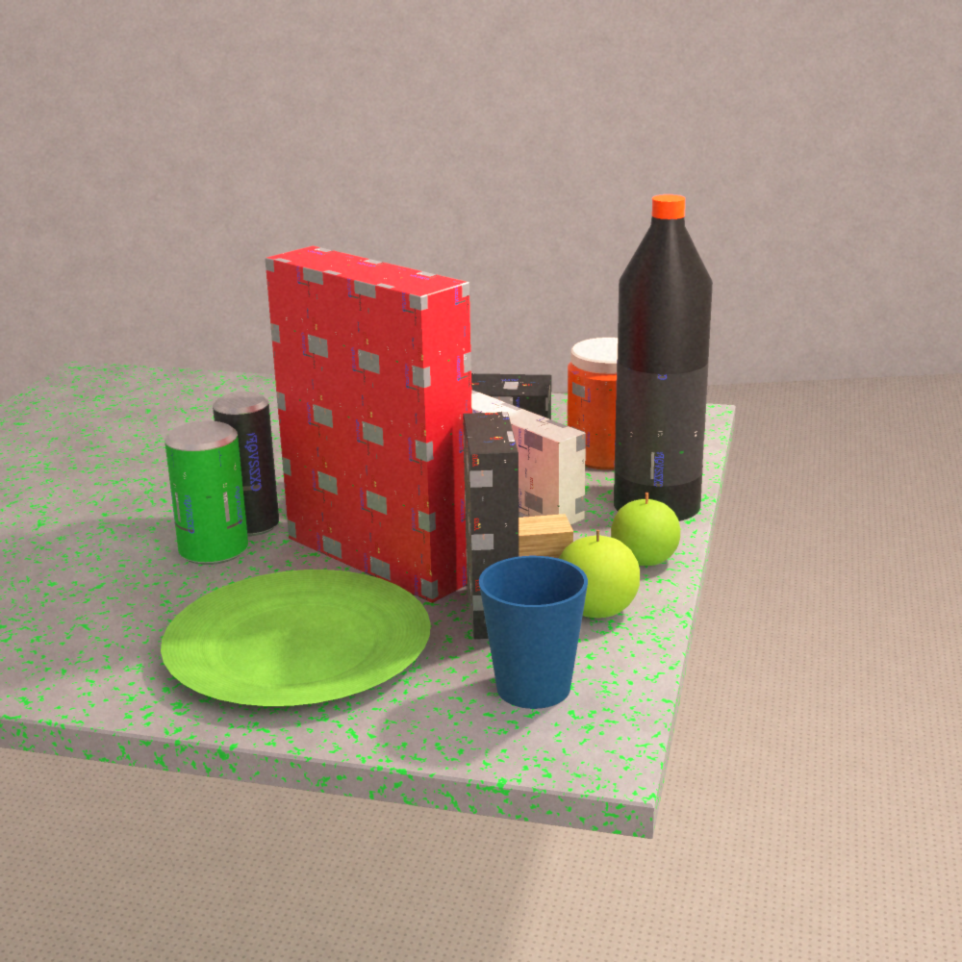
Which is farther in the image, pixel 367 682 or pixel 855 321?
pixel 855 321

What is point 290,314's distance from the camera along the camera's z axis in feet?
3.908

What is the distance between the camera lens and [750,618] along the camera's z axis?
8.639 ft

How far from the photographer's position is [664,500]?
131.1cm

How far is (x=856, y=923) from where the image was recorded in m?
1.858

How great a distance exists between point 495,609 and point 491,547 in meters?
0.105

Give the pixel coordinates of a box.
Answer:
(373, 414)

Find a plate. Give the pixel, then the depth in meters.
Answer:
(295,637), 1.124 meters

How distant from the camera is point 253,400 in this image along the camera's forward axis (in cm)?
127.4

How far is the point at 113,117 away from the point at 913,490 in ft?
7.195

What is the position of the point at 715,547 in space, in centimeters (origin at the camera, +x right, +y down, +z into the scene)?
(50.9, 14.5, 291.4)

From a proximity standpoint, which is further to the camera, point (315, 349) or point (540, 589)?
point (315, 349)

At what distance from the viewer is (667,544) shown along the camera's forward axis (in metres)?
1.210

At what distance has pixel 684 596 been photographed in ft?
3.882

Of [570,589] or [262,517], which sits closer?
[570,589]

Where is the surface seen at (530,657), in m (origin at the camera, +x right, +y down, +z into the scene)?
(0.037, 0.132, 1.001)

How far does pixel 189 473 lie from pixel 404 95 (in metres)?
2.456

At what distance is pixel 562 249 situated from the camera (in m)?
3.662

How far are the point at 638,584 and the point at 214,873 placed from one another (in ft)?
3.628
